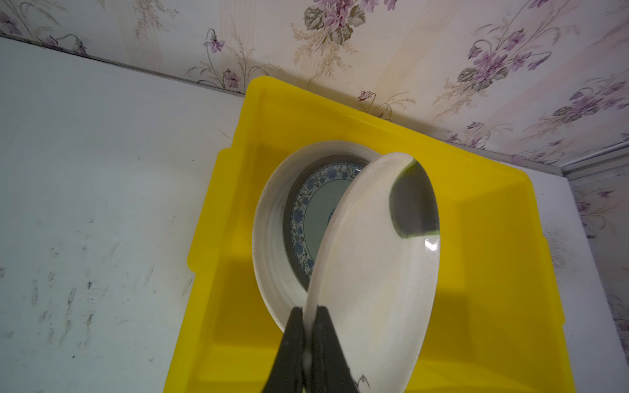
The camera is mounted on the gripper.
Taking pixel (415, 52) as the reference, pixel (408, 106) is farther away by 3.0 in.
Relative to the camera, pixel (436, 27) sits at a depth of 10.4 in.
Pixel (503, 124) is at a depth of 16.1 in.
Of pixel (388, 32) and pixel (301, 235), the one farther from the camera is pixel (388, 32).
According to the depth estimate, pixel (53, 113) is 9.2 in from the camera.
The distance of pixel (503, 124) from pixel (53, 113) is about 25.9 in.
